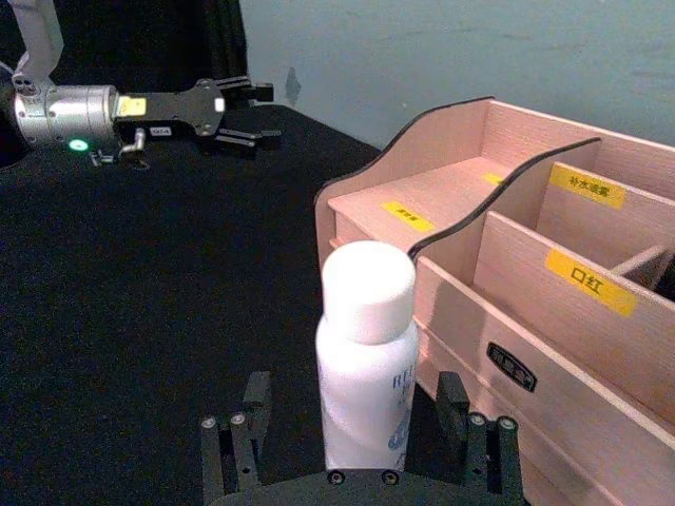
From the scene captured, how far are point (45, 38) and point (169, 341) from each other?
0.249m

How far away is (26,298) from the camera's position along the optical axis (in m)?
0.376

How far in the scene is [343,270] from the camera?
0.519 feet

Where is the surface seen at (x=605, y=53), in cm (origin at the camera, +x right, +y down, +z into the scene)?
(23.2, -17.2, 35.3)

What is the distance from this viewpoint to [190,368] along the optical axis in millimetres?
305

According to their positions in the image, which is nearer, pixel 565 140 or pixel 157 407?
pixel 157 407

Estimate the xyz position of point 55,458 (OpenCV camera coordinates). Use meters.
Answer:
(-0.170, 0.125, 0.250)

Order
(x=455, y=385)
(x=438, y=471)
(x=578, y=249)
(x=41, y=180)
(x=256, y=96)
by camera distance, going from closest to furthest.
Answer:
(x=455, y=385)
(x=438, y=471)
(x=578, y=249)
(x=256, y=96)
(x=41, y=180)

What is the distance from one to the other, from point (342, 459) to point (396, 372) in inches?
2.79

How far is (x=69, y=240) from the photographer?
1.502ft

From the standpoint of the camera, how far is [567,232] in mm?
287

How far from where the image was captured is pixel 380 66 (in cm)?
60.1

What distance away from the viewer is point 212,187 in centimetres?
56.5

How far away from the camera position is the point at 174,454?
0.249 m

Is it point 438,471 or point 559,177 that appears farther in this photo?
point 559,177

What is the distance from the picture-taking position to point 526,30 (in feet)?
1.321

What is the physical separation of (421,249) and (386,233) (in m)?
0.043

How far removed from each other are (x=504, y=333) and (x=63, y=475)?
0.262 meters

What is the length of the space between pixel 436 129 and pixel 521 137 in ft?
0.242

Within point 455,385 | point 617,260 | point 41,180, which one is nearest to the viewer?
point 455,385

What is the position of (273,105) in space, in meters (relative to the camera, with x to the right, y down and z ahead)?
(-0.133, -0.318, 0.894)

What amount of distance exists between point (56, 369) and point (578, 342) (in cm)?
35.6

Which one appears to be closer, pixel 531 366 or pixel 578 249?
pixel 531 366
